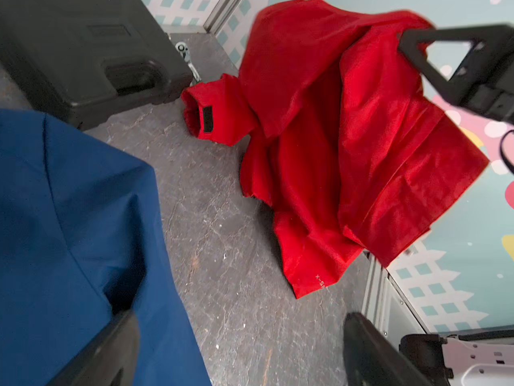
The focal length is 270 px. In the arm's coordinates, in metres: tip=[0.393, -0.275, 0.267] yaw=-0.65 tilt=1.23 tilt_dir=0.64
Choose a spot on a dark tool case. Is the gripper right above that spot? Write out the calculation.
Dark tool case: pixel (80, 45)
Going straight down, the gripper lands at: (72, 374)
Gap right in the picture ≈ -0.117 m (as if seen from straight overhead; perspective puts the point's pixel right of the landing spot)
Gap up in the picture ≈ 0.312 m
Picture right, in the arm's axes = (cos(yaw), sin(yaw)) = (cos(-0.65), sin(-0.65)) = (0.796, -0.605)
Picture up, in the arm's axes = (-sin(yaw), cos(yaw)) = (0.605, 0.796)
Move = gap right · picture right + gap up · picture up = -0.117 · (0.796, -0.605) + 0.312 · (0.605, 0.796) = (0.096, 0.319) m
New position = tip + move = (0.393, -0.275) + (0.096, 0.319) = (0.489, 0.044) m
Distance to move = √(0.096² + 0.319²) = 0.333 m
Lined up (within 0.02 m)? 0.333 ≥ 0.02, so no
